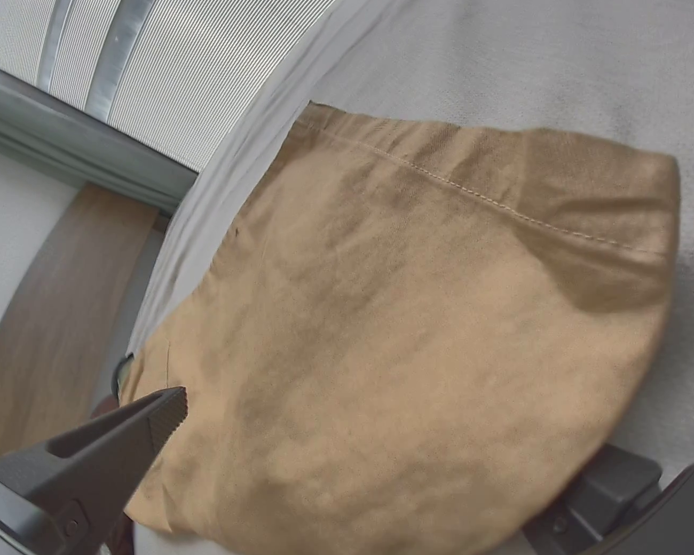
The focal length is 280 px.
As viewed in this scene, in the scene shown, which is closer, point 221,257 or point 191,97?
point 221,257

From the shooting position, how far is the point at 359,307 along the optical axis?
0.321 feet

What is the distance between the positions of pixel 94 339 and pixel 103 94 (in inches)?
39.65

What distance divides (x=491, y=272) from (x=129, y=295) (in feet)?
3.912

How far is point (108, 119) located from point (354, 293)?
144.1 cm

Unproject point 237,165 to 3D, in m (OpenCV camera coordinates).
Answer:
(-0.184, -0.190, 0.424)

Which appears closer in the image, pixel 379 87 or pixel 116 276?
pixel 379 87

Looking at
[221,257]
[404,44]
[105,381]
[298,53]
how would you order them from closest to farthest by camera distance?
[404,44], [221,257], [298,53], [105,381]

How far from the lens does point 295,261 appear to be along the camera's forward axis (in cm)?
13.3

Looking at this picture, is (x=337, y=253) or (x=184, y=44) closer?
(x=337, y=253)

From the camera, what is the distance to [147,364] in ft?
0.783

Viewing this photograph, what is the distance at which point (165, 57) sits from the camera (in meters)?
0.707

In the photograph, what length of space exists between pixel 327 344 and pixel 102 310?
111.4 centimetres

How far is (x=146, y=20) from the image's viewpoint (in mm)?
577

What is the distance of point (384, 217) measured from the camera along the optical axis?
104mm

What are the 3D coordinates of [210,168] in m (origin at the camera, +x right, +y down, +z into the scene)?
(-0.452, -0.360, 0.804)

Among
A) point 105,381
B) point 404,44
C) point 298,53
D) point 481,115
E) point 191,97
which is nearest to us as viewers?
point 481,115

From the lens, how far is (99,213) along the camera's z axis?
2.965 ft

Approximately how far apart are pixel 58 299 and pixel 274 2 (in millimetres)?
1305

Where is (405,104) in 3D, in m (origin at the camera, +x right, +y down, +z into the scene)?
(0.036, -0.099, 0.143)

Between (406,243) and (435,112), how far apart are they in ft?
0.258

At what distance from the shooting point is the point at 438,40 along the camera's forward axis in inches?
5.50

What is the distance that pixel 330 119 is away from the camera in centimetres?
18.2
